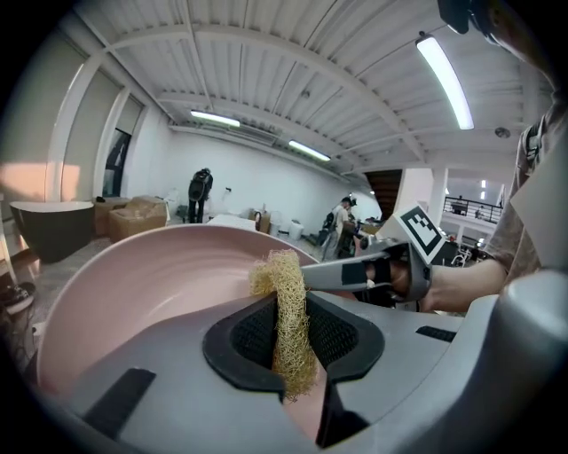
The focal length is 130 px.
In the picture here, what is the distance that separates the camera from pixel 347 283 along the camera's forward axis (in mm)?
114

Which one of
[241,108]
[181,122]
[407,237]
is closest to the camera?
[407,237]

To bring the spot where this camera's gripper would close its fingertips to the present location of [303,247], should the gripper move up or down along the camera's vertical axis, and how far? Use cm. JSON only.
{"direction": "down", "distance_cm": 59.7}

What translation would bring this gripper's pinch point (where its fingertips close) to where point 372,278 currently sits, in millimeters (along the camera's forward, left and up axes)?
(6, -74, 1)

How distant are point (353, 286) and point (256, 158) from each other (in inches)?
179.90

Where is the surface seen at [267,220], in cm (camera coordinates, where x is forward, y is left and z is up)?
(406.1, 65.9, 18.3)

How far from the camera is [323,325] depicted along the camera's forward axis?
7.0 centimetres

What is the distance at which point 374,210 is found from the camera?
5785mm

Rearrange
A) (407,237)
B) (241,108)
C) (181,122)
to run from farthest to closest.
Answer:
1. (181,122)
2. (241,108)
3. (407,237)

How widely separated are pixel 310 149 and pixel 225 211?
10.119ft

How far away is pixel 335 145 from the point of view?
10.081ft

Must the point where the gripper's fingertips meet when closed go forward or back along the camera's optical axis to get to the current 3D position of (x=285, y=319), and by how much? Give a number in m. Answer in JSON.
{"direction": "back", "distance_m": 0.036}

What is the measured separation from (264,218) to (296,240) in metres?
1.38

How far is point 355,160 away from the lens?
3.34 m

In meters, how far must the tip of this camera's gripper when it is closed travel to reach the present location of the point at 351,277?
0.05

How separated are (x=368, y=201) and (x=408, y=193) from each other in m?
3.34

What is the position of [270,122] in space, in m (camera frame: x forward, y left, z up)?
(2.533, 0.420, 2.301)

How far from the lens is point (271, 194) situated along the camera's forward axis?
172.49 inches

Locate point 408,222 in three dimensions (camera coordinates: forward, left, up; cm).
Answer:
(11.6, -12.8, 0.5)

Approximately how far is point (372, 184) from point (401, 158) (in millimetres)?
1692

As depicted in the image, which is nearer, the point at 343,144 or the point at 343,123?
the point at 343,123

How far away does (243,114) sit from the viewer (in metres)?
2.36

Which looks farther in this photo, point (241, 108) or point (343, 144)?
point (343, 144)

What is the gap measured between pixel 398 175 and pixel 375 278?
4.18 metres

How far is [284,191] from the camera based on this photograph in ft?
14.75

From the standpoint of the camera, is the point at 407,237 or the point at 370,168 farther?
the point at 370,168

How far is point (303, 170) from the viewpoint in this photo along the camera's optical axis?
454.3 cm
